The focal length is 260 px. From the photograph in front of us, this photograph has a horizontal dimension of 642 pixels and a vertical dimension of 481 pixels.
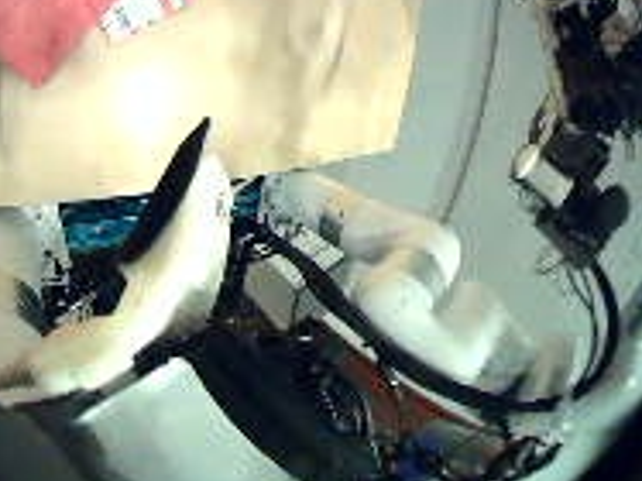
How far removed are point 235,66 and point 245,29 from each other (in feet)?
0.158

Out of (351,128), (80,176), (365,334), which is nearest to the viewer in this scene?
(80,176)

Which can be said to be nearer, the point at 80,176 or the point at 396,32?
the point at 80,176

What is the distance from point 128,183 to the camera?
23.4 centimetres

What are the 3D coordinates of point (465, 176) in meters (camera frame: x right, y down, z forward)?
(0.595, -0.207, 1.012)

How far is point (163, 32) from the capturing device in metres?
0.159

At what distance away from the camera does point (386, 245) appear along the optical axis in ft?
1.223

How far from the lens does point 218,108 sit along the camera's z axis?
0.847 ft

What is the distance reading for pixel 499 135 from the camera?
864 mm

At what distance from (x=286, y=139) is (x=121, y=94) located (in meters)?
0.246

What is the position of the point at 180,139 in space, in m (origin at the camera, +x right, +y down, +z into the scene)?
(-0.157, -0.103, 0.248)

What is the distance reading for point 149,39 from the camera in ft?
0.507

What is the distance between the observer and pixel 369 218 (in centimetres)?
38.7

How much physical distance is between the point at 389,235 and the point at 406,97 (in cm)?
87.1

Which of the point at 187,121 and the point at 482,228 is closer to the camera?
the point at 187,121

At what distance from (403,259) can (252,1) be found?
35.6 cm

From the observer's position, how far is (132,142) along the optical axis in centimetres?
20.9

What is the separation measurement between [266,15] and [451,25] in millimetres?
938

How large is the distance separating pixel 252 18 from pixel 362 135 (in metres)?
0.362

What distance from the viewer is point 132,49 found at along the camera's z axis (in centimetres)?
15.0

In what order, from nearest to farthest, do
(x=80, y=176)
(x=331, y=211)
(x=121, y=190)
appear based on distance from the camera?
(x=80, y=176) → (x=121, y=190) → (x=331, y=211)

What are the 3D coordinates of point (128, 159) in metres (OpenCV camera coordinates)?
(-0.200, -0.068, 0.218)
